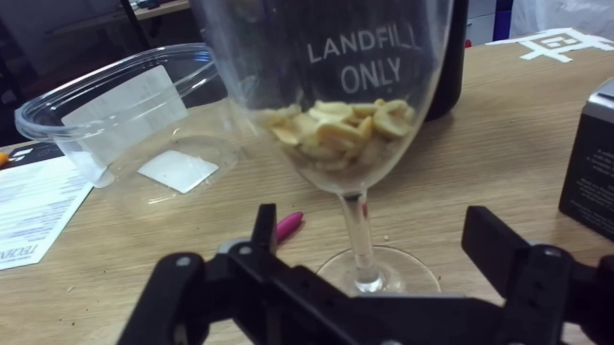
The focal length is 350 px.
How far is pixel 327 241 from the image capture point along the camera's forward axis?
26.4cm

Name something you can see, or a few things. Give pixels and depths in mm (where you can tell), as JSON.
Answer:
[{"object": "pink pen", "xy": [290, 224], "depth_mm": 274}, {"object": "small black box", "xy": [592, 166], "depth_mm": 198}, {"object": "wine glass", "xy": [343, 178]}, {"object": "black bin", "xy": [450, 82], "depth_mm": 326}, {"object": "clear plastic tub", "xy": [62, 132]}]

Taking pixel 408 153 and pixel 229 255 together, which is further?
pixel 408 153

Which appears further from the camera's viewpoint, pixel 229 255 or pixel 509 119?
pixel 509 119

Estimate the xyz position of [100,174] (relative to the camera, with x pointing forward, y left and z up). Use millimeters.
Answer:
(318, 187, 0)

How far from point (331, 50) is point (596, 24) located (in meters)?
0.672

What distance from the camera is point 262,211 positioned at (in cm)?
14.7

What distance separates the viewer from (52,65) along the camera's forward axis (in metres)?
1.368

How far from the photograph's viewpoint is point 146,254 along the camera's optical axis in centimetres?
29.5

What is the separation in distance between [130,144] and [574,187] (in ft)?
1.042

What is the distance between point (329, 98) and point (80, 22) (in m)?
1.631

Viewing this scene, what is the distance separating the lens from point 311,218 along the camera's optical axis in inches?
11.32

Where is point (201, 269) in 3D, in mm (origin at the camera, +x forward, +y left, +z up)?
(107, 32, -29)

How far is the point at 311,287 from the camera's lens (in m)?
0.090

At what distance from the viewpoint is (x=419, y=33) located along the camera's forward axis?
0.094 meters

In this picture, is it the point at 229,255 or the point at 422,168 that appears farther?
the point at 422,168

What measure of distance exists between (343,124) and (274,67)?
25 millimetres

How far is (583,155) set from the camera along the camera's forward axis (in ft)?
0.656
